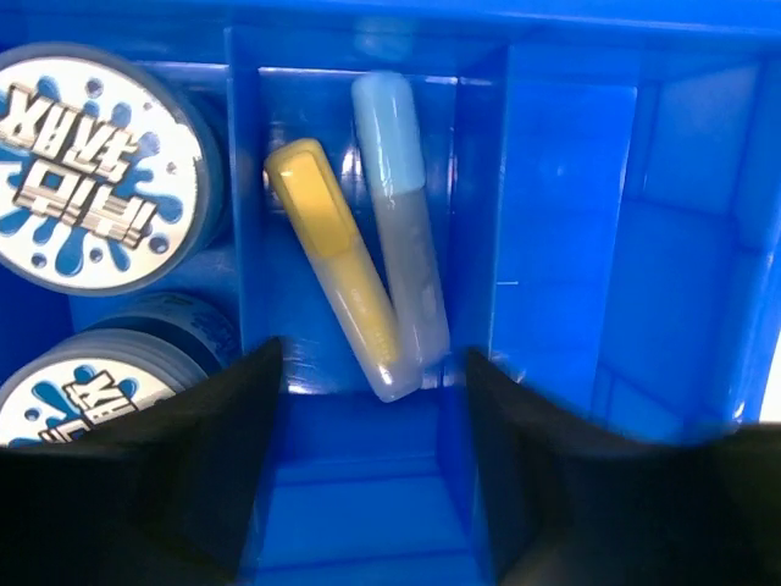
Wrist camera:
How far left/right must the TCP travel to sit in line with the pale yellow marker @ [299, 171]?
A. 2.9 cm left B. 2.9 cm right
A
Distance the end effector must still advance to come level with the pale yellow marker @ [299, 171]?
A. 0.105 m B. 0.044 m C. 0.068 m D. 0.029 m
C
